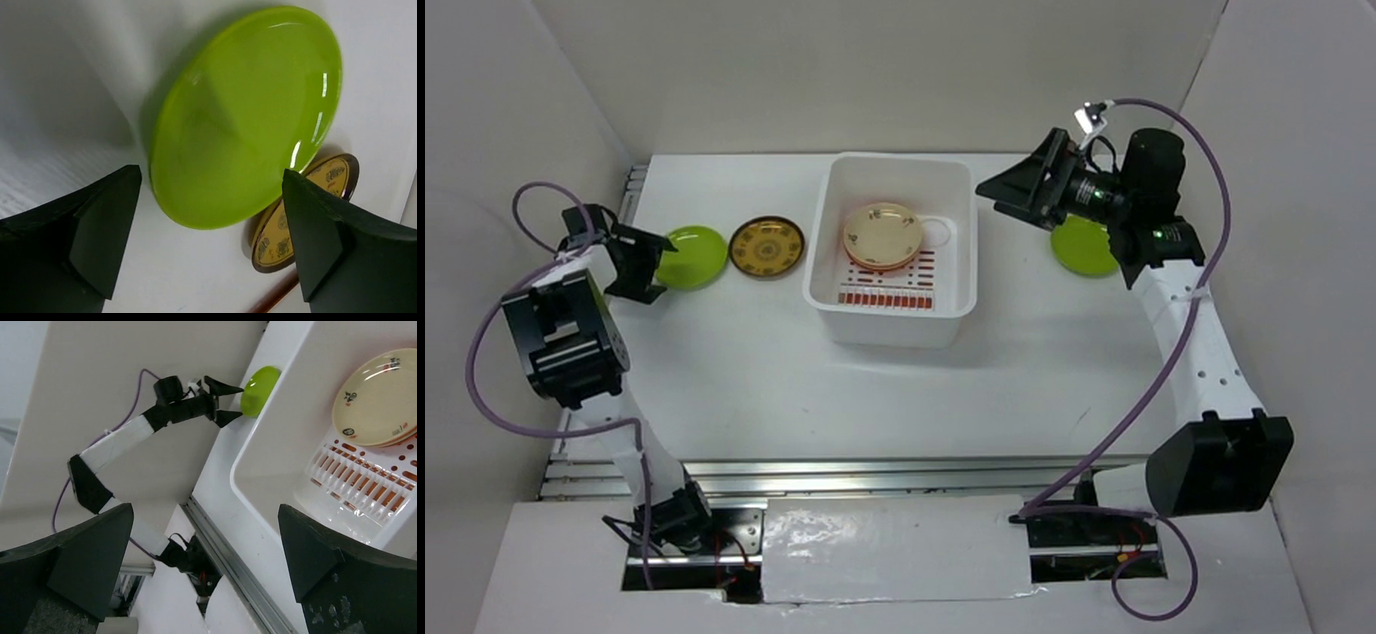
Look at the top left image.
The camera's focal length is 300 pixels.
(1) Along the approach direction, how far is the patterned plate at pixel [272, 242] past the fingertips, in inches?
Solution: 1.3 inches
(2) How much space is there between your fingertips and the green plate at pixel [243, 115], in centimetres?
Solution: 5.1 centimetres
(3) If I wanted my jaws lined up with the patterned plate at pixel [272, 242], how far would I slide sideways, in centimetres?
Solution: right 6.0 centimetres
